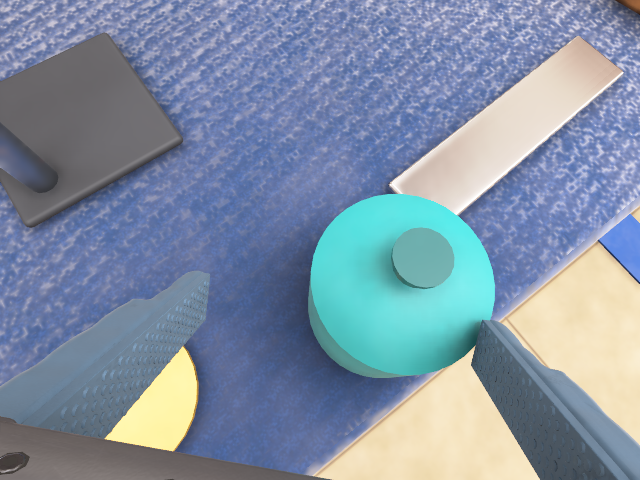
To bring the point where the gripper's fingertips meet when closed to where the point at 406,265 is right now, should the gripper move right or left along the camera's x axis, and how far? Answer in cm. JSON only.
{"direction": "right", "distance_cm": 2.6}

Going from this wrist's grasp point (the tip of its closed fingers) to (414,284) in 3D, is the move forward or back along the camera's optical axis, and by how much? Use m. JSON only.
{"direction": "back", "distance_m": 0.031}

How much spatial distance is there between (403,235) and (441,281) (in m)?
0.024

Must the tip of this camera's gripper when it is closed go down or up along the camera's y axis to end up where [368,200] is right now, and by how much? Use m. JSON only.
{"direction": "up", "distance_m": 0.059}

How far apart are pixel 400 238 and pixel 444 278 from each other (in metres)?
0.024

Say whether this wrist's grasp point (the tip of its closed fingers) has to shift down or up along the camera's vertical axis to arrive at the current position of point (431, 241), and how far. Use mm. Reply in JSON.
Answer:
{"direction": "up", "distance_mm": 37}

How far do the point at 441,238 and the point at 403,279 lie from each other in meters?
0.024

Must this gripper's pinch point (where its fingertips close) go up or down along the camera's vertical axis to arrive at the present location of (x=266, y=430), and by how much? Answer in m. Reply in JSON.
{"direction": "down", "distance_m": 0.076}

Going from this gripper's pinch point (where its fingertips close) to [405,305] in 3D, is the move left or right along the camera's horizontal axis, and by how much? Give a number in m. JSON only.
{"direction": "right", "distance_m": 0.029}

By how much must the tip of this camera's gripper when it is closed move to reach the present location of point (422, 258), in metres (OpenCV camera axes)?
(0.032, -0.030, -0.027)

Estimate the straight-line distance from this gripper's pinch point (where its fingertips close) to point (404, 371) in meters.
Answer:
0.037

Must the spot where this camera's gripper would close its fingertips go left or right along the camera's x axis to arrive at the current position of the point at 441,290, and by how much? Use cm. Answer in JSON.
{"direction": "right", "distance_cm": 4.6}

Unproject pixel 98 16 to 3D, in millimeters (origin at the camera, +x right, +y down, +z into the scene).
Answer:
(-181, -183, 351)

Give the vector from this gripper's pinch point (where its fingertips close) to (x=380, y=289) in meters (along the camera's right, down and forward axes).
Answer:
(0.018, -0.015, -0.009)

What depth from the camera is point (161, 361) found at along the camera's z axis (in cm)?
15.4

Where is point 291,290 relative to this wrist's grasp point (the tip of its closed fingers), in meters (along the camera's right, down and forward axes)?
(-0.029, -0.004, 0.080)

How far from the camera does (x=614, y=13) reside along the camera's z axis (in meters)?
0.377

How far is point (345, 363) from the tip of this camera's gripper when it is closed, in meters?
0.050

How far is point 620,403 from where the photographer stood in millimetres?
1021

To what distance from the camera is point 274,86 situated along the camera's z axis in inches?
13.24
